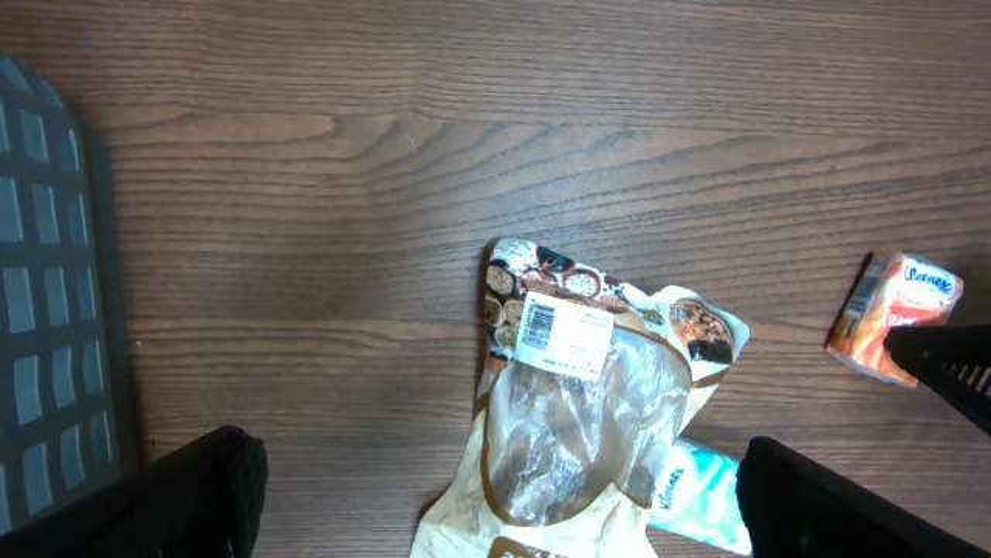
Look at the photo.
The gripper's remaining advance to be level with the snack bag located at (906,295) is two hundred eight millimetres.
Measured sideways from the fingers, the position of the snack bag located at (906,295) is two hundred fifty-eight millimetres right.
